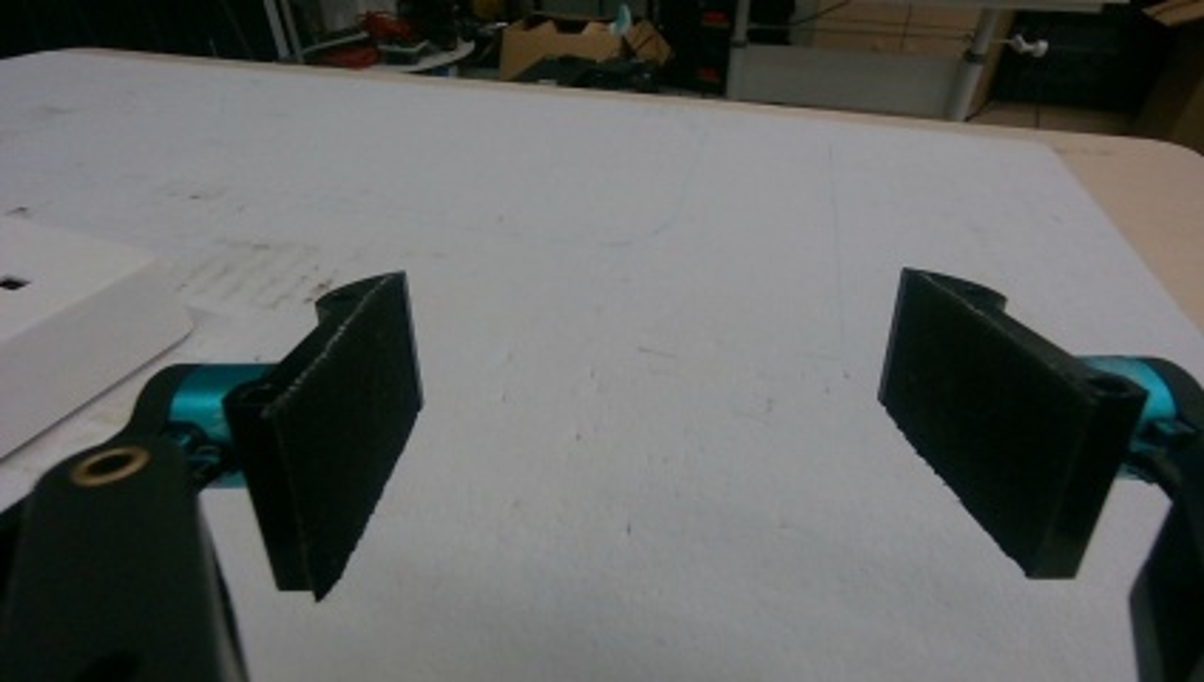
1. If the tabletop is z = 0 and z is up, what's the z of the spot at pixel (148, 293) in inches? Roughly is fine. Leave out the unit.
1
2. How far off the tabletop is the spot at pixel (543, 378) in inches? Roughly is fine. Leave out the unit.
0
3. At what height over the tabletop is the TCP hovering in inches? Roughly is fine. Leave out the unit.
2
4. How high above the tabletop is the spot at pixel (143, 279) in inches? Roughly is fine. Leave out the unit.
1
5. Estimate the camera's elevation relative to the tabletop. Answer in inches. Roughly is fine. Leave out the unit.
5
